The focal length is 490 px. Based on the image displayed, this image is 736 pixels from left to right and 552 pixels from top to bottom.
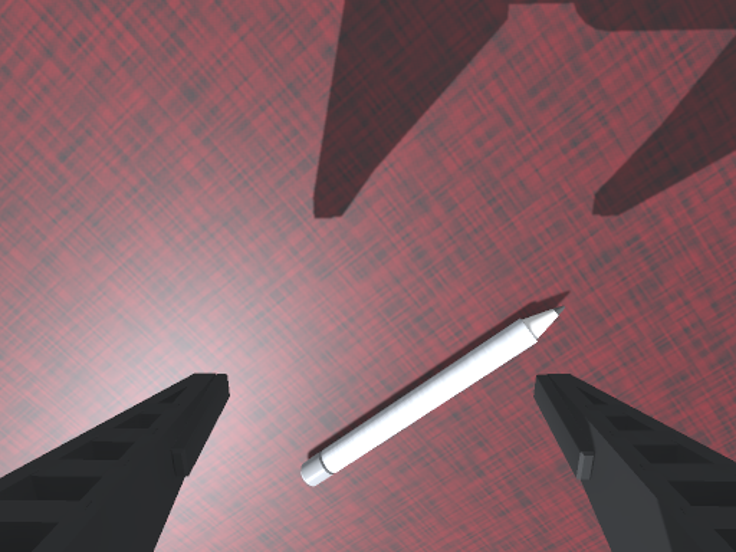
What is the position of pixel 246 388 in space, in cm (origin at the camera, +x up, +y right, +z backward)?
(-3.4, -3.7, -14.9)

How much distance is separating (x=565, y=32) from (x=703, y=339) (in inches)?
3.72

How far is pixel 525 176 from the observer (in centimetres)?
12.6

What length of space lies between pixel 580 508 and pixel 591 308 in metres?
0.072

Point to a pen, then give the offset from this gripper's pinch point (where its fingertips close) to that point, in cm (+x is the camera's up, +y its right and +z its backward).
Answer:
(429, 396), offset (-1.2, 1.5, -3.8)

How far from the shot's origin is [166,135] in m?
0.124

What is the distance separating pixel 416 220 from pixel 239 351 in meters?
0.065

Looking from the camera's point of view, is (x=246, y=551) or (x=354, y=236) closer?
(x=354, y=236)

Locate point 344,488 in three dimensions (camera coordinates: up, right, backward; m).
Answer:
(-0.070, -0.008, -0.161)

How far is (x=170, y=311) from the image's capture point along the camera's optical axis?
14.1cm

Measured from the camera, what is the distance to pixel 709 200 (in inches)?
5.01

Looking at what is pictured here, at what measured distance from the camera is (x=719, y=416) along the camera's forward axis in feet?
0.490

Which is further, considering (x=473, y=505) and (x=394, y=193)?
(x=473, y=505)

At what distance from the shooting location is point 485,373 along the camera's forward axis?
137 mm

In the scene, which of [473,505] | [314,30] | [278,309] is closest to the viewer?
[314,30]

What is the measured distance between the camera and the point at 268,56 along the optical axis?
0.386ft

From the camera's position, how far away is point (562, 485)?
0.522 ft
